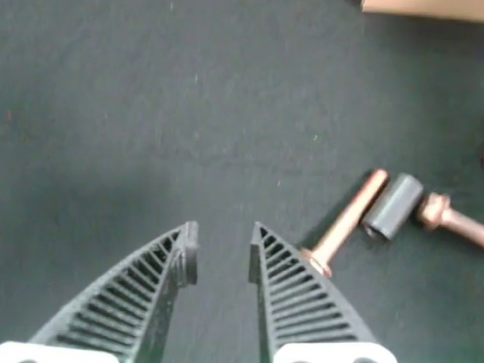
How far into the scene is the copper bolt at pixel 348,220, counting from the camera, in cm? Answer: 20.9 centimeters
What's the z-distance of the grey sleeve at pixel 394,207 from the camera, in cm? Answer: 20.4 centimeters
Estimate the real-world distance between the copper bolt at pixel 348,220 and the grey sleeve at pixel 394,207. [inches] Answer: 0.9 inches
